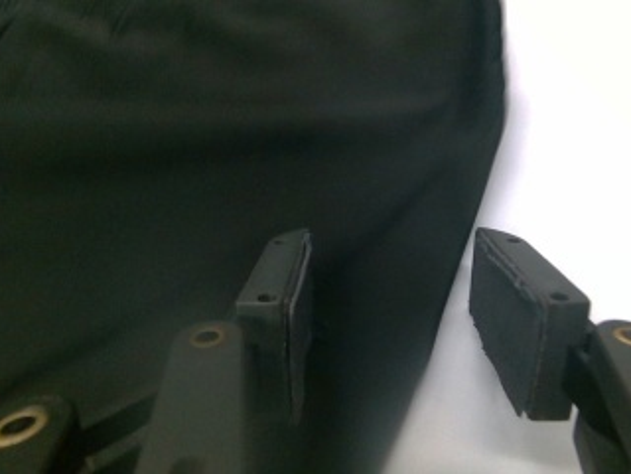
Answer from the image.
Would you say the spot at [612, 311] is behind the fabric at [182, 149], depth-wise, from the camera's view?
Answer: No
